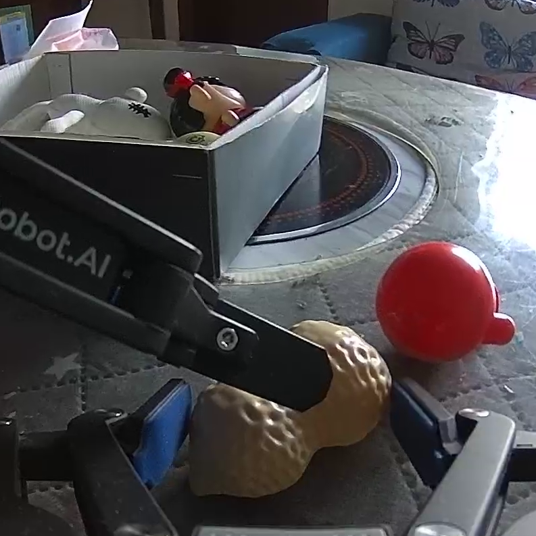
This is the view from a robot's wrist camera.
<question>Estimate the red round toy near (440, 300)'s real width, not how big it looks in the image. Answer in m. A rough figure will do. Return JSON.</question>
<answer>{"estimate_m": 0.05}</answer>
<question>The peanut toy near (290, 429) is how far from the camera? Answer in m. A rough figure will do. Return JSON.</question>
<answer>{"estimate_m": 0.12}</answer>
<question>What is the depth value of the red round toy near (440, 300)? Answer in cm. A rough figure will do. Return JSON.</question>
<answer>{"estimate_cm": 17}</answer>
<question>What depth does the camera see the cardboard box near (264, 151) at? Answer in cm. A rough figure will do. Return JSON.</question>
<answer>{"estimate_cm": 25}</answer>
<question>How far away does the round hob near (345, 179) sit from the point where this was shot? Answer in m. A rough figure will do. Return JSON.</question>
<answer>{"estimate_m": 0.34}</answer>
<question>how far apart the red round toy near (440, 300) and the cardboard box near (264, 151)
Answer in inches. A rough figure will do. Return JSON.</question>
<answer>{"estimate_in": 5}</answer>
